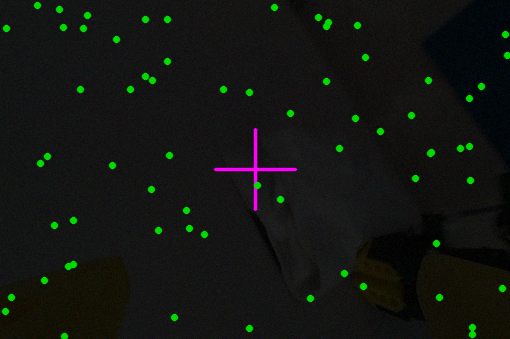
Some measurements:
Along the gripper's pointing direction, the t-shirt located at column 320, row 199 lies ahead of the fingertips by 23.2cm.
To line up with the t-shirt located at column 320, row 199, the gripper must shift right.
